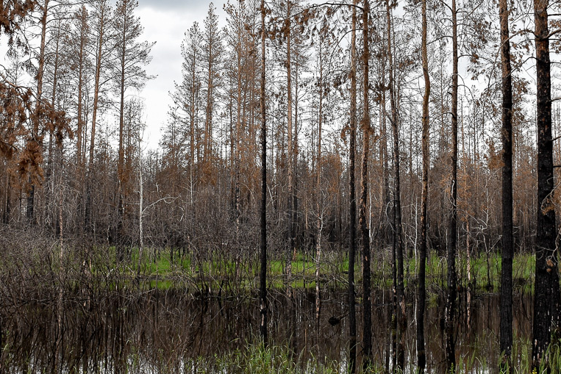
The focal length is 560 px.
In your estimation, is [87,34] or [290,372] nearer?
[290,372]

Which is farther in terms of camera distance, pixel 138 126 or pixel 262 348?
pixel 138 126

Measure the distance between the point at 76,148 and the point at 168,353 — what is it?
25563 mm

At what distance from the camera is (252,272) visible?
23.3 m

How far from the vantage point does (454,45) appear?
14.6 metres

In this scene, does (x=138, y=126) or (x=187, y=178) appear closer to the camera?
(x=187, y=178)

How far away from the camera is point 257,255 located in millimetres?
23847

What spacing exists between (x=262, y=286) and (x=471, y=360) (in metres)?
7.21

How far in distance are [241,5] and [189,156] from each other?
31.7 feet

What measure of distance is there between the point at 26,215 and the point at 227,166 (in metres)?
15.0

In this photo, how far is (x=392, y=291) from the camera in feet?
83.5

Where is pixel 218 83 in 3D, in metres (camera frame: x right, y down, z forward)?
(-3.81, -6.48, 34.40)

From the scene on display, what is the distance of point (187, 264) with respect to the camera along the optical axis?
79.5ft

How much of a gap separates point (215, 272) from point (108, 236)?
18.6 feet

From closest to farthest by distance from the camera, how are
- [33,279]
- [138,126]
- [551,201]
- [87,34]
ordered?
[551,201], [33,279], [87,34], [138,126]

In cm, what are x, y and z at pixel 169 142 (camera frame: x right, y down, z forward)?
(-859, -355, 4345)

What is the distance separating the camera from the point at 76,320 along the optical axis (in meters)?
17.6

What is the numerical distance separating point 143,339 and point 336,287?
35.9ft

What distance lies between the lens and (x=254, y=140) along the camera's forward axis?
3538 centimetres

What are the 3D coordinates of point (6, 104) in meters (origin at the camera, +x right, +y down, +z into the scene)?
(-4.10, -1.25, 8.42)

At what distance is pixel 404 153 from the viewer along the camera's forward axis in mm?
38932

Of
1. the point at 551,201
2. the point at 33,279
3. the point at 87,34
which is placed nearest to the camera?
the point at 551,201

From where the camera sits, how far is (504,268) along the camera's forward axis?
1157 centimetres
